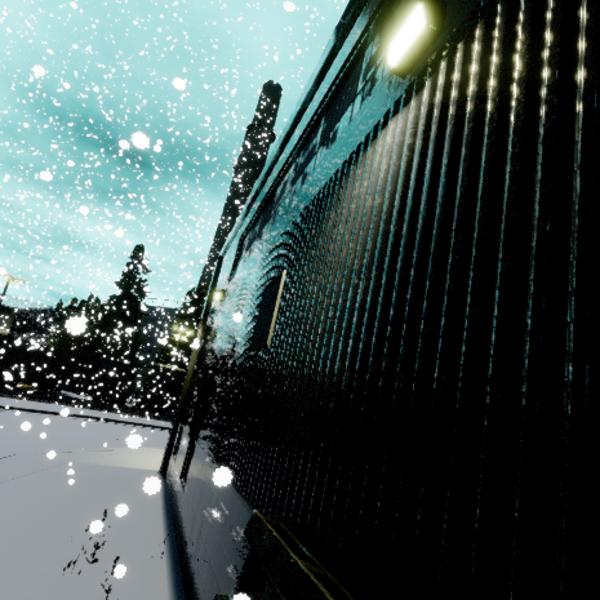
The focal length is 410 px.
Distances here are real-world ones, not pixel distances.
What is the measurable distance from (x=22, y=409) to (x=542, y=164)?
96.8ft

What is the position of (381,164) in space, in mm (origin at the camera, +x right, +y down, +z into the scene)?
(640, -1059, 3266)

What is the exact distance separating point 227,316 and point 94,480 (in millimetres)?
5896

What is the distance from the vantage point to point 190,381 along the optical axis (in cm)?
1407

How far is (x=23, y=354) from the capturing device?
3551 centimetres

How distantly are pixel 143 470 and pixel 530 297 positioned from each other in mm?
14468

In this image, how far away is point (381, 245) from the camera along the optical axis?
112 inches

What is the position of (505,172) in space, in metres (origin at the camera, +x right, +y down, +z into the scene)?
(0.92, -0.57, 1.84)

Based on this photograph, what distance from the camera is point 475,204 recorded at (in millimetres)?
1978

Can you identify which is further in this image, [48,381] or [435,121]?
[48,381]

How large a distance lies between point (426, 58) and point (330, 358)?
2.29 metres

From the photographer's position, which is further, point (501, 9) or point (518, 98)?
point (501, 9)

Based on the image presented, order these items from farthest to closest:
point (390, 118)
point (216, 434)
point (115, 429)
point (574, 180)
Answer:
1. point (115, 429)
2. point (216, 434)
3. point (390, 118)
4. point (574, 180)

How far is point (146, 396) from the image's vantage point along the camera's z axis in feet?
136

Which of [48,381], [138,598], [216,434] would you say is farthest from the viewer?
[48,381]

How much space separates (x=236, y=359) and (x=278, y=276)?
2077 millimetres

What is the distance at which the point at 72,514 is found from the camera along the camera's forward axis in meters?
7.98

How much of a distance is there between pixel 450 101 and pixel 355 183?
1.30 meters

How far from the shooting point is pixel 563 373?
129 cm

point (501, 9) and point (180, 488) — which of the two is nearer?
point (501, 9)

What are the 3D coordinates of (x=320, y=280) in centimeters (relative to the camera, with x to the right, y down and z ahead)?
(20, -18, 388)

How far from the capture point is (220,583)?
4188 mm

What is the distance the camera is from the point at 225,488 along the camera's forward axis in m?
5.14
